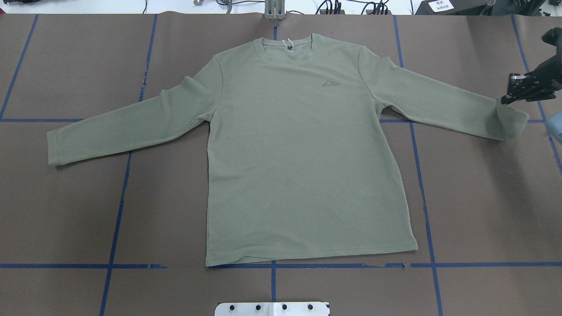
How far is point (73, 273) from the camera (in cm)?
74.1
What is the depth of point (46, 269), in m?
0.748
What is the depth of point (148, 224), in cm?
79.1
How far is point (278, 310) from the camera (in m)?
0.710
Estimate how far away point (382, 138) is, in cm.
86.4
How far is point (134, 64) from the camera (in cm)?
97.2
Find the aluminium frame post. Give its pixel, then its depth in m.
(274, 9), 0.987 m
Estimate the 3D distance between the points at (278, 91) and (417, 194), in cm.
49.2
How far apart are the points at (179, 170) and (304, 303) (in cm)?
47.3
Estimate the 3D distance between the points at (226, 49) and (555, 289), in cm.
110.4
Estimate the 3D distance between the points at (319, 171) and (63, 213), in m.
0.681
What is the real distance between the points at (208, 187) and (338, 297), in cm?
42.7
